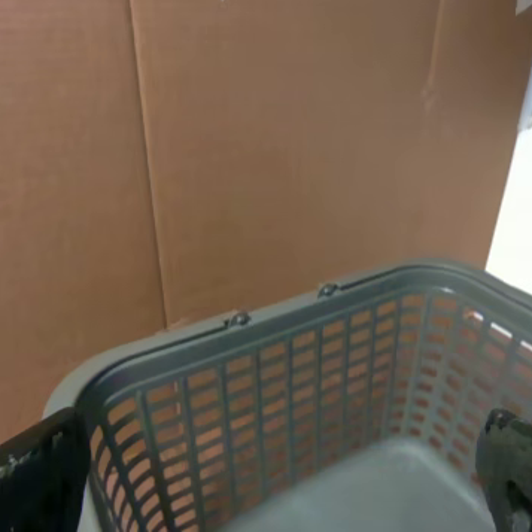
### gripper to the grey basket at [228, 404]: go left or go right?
left

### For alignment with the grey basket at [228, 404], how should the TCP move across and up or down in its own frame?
Move 4.6 cm to the left and 23.0 cm down.

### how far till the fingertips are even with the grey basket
26.2 cm ahead.

